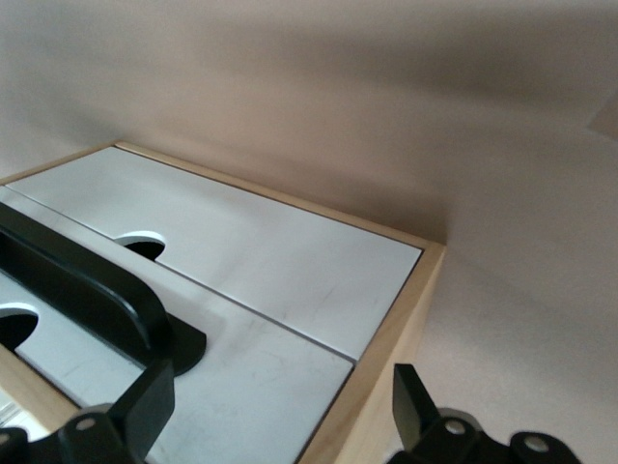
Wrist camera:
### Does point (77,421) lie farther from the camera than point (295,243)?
No

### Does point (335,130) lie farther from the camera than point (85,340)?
Yes

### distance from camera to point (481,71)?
~185 mm

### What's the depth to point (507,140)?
~195 mm

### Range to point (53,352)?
~172 mm

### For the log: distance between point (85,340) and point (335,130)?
~184 mm

